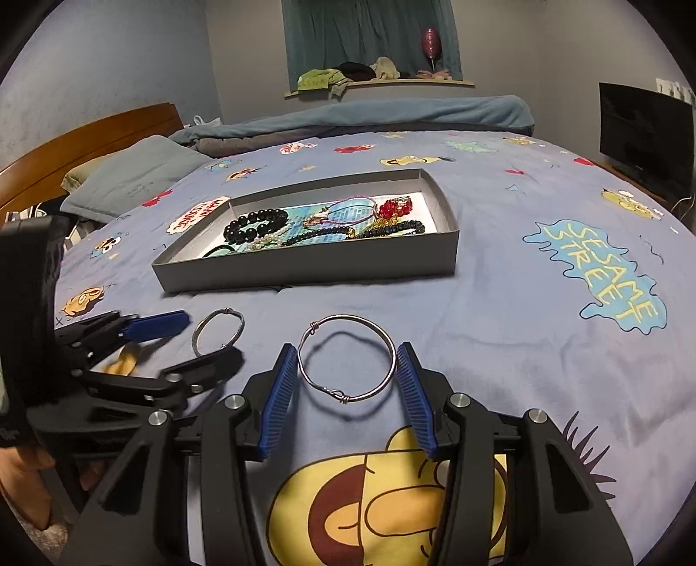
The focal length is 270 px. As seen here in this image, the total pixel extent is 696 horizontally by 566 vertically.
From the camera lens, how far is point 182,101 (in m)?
1.431

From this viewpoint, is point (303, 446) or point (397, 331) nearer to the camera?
point (303, 446)

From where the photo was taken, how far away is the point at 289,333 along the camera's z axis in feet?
0.548

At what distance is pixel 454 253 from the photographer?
181 millimetres

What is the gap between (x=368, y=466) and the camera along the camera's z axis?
0.321 feet

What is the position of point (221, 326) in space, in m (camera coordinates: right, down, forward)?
(-0.094, 0.031, 0.186)

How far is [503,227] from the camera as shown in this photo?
0.234m

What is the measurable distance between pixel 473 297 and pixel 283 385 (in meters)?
0.135

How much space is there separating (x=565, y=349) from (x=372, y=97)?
2.374 m

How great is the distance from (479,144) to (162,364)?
84.2 cm

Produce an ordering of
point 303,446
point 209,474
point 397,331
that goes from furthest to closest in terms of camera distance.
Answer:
point 397,331 > point 303,446 > point 209,474

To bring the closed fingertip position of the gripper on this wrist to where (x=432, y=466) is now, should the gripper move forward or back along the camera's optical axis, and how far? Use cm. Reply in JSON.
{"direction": "back", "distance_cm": 3.6}

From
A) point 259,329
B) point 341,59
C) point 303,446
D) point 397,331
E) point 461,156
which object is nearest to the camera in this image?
point 303,446

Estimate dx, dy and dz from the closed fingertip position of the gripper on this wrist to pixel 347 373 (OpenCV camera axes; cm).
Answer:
(0.0, 1.0, 0.6)

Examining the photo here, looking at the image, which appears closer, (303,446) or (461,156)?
(303,446)

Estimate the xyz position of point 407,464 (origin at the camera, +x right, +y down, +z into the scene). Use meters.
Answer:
(0.027, 0.078, 0.096)

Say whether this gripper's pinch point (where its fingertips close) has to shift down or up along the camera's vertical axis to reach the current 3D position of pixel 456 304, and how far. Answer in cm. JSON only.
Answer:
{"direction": "up", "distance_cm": 2.4}

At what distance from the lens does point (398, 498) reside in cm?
8.4

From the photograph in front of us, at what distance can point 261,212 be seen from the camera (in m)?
0.358

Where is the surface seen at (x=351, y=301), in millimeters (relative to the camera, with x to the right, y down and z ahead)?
(5, 11, 186)

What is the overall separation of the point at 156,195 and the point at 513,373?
1034mm

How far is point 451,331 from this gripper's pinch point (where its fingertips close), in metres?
0.065

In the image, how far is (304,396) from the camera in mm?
128

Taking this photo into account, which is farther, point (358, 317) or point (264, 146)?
point (264, 146)

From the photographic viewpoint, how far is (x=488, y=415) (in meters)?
0.067

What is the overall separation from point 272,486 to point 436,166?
0.524 metres

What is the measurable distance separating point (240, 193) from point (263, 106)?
2081 mm
